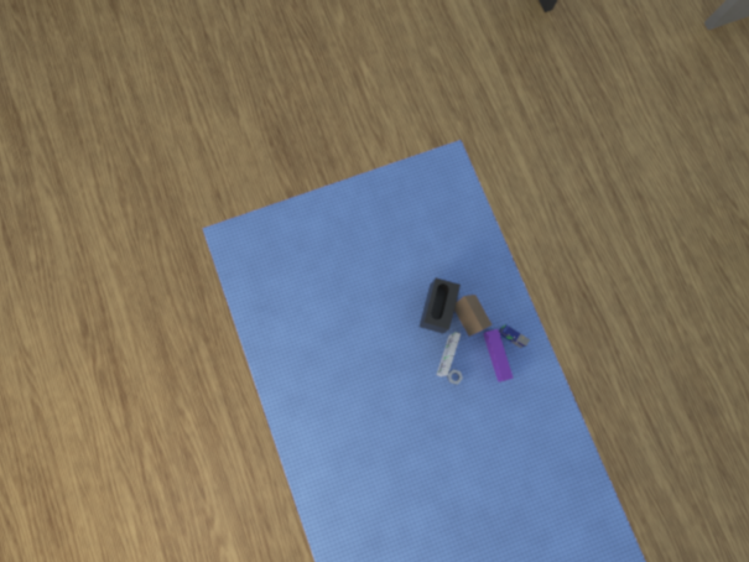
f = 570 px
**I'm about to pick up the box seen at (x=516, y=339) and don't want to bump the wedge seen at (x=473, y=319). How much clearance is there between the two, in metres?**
0.016 m

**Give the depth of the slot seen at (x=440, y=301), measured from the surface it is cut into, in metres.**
0.038 m

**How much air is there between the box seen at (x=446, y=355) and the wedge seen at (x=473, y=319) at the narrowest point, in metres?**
0.028 m

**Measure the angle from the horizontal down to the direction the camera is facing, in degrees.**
77 degrees

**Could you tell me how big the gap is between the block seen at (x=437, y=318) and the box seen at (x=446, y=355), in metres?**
0.012 m

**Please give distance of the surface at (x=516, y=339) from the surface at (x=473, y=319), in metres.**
0.110 m

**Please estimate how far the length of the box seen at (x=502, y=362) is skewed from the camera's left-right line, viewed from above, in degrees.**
75 degrees

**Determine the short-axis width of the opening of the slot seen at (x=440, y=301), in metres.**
0.023 m

